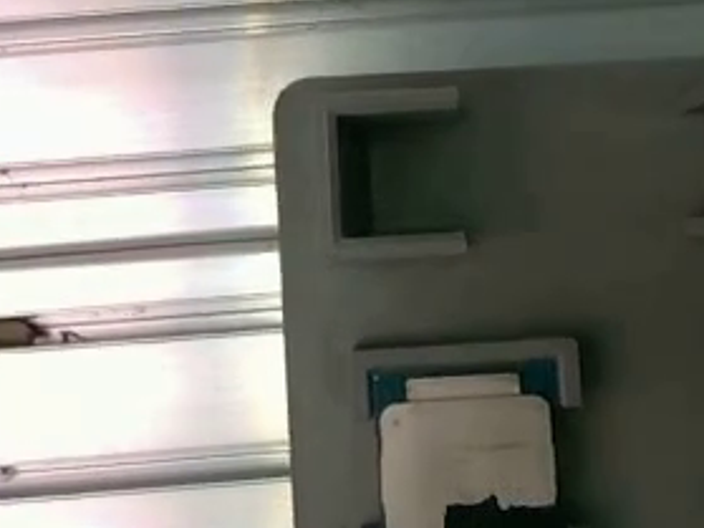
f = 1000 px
Q1. Along the viewing direction, how far away is the surface at x=505, y=246 (centimeters)? A rough figure will do.
A1. 26 centimetres

Q2. How long would a straight line from the surface at x=644, y=39 to the surface at x=571, y=97 be (centimeters)? A rough figure will do.
A2. 3 centimetres

Q3. If you stretched a string from the surface at x=278, y=165 straight to the surface at x=505, y=246, how long would it be (centimeters)? A rough figure will do.
A3. 6 centimetres

Q4. what depth is the surface at x=644, y=39 at
Measure in centimeters. A rough figure will do.
A4. 26 centimetres

Q5. Is the surface at x=516, y=375 out past 12 centimetres from the camera? Write 1 for yes and 0 for no.
A5. 1

